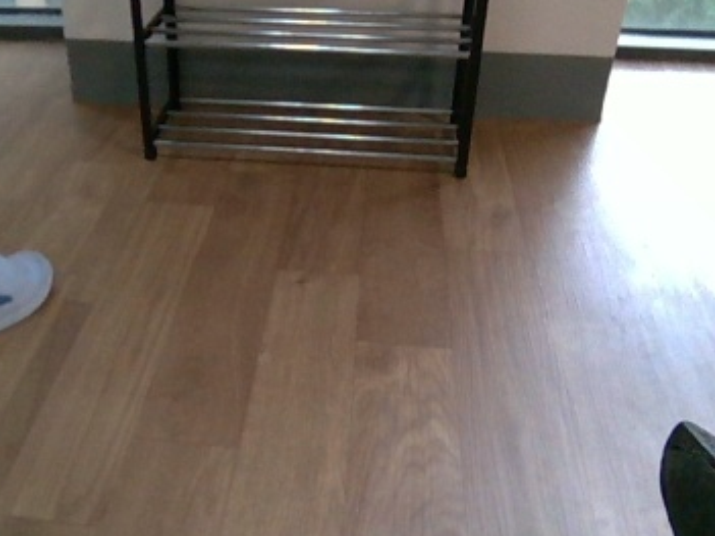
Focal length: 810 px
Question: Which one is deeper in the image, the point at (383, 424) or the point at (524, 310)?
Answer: The point at (524, 310)

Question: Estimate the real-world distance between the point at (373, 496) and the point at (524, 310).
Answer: 0.358 metres

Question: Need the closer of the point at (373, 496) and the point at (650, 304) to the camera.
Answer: The point at (373, 496)

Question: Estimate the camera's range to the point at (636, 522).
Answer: 0.742 metres

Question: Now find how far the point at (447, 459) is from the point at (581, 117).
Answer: 0.881 metres

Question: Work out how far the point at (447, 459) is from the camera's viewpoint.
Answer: 0.792 metres

